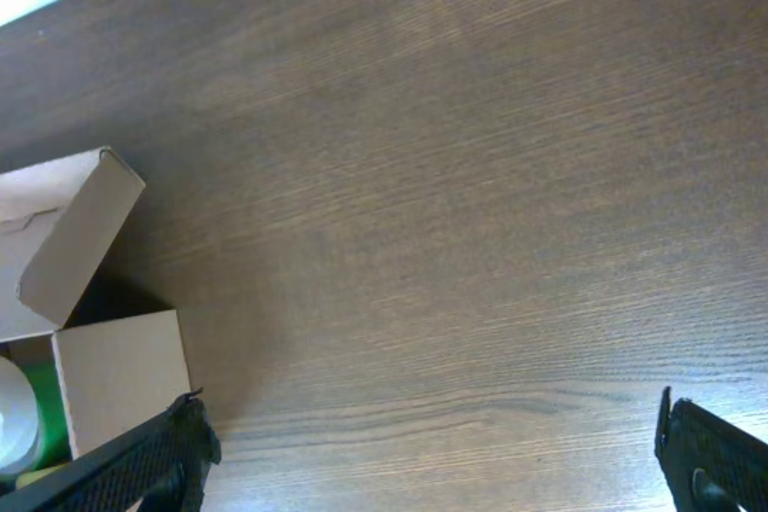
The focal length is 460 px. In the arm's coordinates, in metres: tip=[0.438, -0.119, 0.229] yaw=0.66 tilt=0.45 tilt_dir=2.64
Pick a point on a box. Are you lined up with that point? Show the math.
Box: pixel (110, 363)
Going straight down, the gripper lands at: (505, 298)
Offset right in the image ≈ -0.265 m
Offset up in the image ≈ -0.044 m
Image right, in the arm's axes = (cos(yaw), sin(yaw)) = (cos(0.66), sin(0.66)) = (0.790, 0.613)
Image up, in the arm's axes = (-sin(yaw), cos(yaw)) = (-0.613, 0.790)
Move = offset right × image right + offset up × image up = -0.265 × (0.790, 0.613) + (-0.044) × (-0.613, 0.790) = (-0.182, -0.197) m
New position = tip + move = (0.438, -0.119) + (-0.182, -0.197) = (0.256, -0.316) m
Length of the move = √((-0.182)² + (-0.197)²) = 0.268 m
Lined up (within 0.02 m)? 0.268 ≥ 0.02, so no
